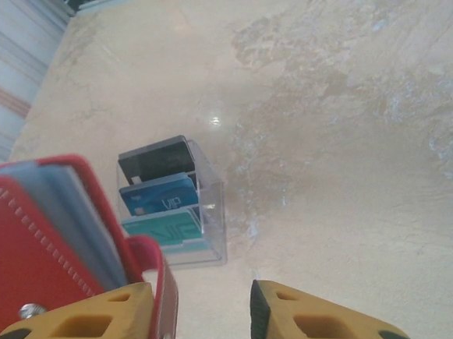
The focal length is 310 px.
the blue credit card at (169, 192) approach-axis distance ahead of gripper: 8.3 in
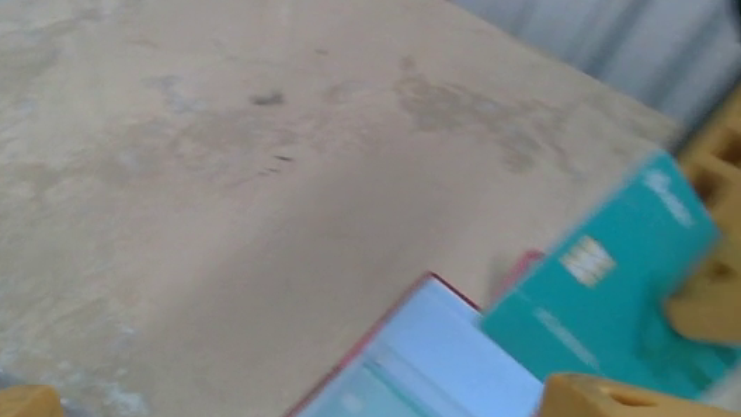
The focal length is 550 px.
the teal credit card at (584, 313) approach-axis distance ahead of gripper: 1.3 in
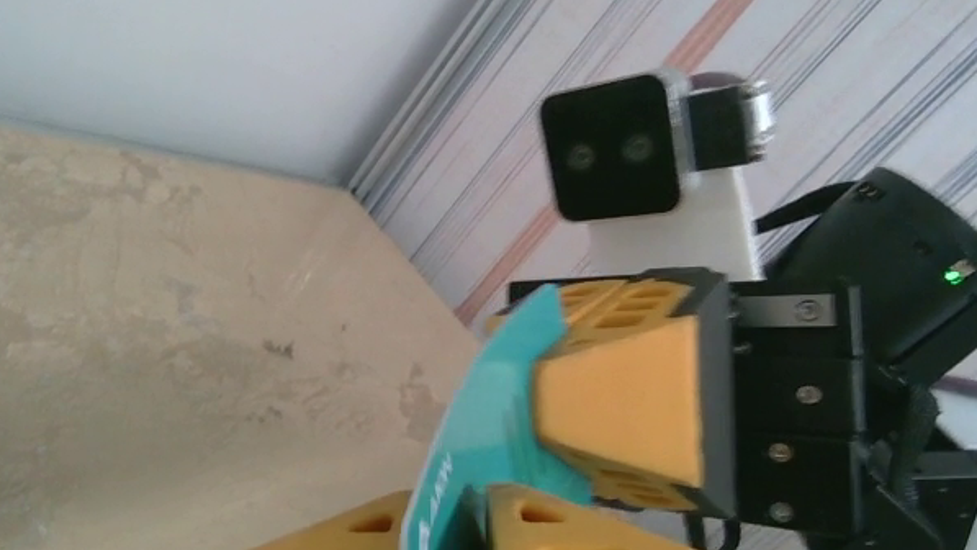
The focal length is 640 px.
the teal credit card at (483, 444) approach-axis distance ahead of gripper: 0.4 in
